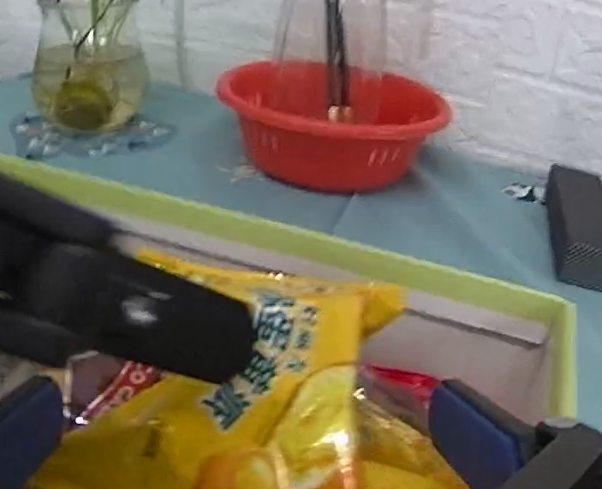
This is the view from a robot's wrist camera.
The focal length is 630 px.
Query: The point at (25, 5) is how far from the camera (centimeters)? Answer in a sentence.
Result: In camera coordinates, the point at (25, 5) has a depth of 68.4 cm.
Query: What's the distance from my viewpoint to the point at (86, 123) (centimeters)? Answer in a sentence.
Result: Seen from the camera, the point at (86, 123) lies at a depth of 53.9 cm.
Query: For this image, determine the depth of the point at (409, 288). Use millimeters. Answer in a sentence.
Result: The point at (409, 288) appears at a camera distance of 242 mm.
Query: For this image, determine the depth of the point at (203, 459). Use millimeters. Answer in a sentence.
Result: The camera sees the point at (203, 459) at a depth of 129 mm.
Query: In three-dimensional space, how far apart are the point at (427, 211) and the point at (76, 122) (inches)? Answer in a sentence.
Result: The 3D distance between the point at (427, 211) and the point at (76, 122) comes to 12.3 in.
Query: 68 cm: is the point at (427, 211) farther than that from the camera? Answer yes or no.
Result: No.
